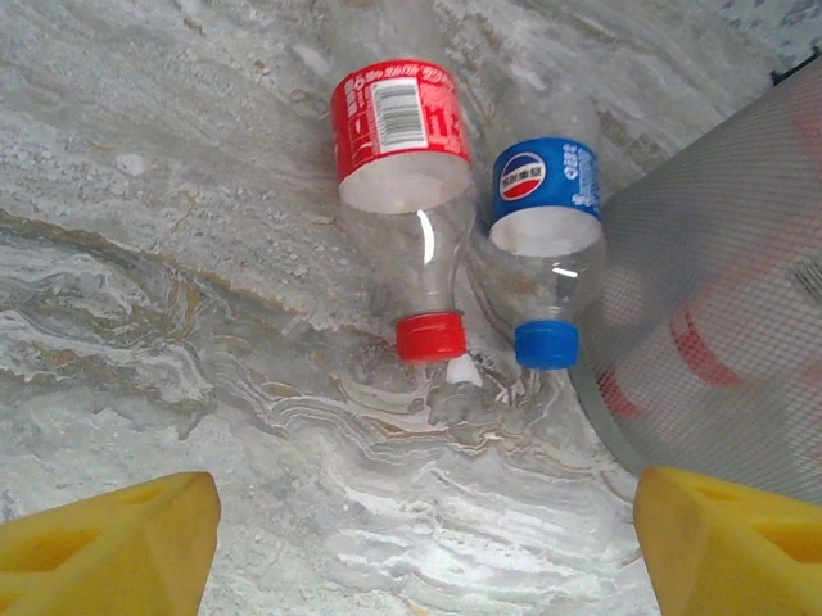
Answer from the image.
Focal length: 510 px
1. Report the horizontal and vertical correction that brings the gripper in line with the red-labelled bottle. (in cm) Answer in a sentence.
That's 1.3 cm to the left and 4.9 cm up.
2. Question for the scene: gripper goes 30 cm ahead in its facing direction — is the bin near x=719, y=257 still beyond it?
no
3. Measured only along the gripper's pointing direction, how far away from the fingertips is the red-labelled bottle (cm)? Tell me briefly.
15.2 cm forward.
4. Estimate the left/right move needed to align the gripper with the bin. (in cm) Tell me briefly.
Roughly 13.0 cm to the right.
